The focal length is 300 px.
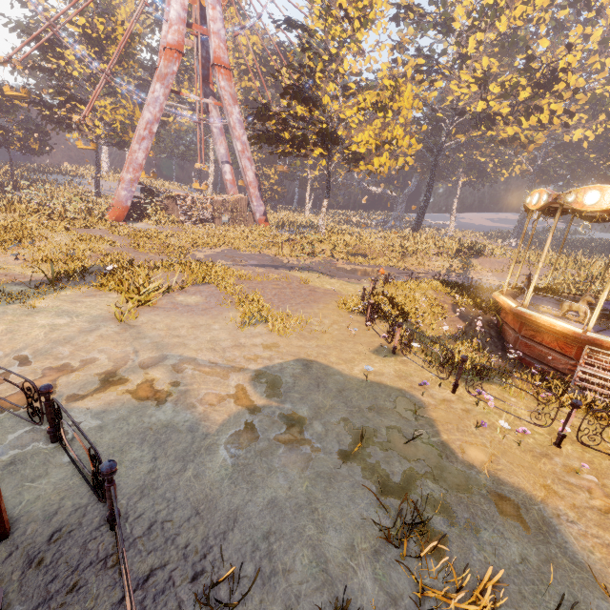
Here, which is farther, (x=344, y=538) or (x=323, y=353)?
(x=323, y=353)

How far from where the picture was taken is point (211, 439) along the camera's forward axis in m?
5.02

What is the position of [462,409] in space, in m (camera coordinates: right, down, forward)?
(3.43, 2.27, 6.63)

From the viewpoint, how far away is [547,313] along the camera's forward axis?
34.2 ft

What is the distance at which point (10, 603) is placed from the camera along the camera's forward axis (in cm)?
292

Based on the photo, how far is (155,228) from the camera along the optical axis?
25.9 meters

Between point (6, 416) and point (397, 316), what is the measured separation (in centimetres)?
1077

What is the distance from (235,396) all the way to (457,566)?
4278mm

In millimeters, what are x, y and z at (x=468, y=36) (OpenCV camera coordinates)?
(16790, -27559, 31328)

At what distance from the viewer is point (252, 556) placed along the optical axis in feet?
11.4

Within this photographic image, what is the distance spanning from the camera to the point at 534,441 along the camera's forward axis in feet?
19.4

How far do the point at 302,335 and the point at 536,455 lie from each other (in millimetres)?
5981

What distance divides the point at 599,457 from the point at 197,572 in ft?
23.4

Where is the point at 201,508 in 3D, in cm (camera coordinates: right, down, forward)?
(-133, 262, 393)

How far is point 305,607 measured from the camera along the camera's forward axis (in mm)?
3086

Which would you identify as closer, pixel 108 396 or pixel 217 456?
pixel 217 456

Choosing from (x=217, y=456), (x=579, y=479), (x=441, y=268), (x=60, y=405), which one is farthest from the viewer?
(x=441, y=268)

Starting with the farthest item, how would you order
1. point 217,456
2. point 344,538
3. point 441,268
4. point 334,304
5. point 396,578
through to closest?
point 441,268, point 334,304, point 217,456, point 344,538, point 396,578

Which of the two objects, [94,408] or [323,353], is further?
[323,353]

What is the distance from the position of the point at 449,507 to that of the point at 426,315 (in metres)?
8.58

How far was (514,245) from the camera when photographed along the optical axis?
52.5m

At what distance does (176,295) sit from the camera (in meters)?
11.1

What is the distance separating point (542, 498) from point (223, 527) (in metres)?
4.78
